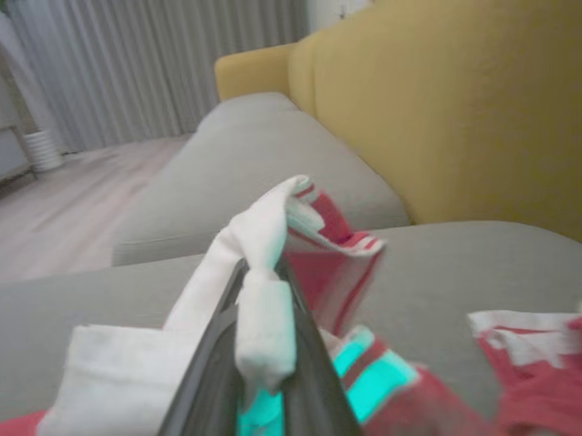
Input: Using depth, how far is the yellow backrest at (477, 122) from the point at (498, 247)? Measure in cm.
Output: Straight line: 20.9 cm.
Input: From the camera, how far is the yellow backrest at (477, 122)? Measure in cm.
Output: I'd say 46.3 cm.
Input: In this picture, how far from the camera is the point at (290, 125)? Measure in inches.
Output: It's about 42.7 in away.
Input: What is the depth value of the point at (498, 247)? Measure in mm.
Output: Somewhere near 347 mm.
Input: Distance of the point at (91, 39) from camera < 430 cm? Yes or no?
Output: Yes
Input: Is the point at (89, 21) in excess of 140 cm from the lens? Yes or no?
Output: Yes
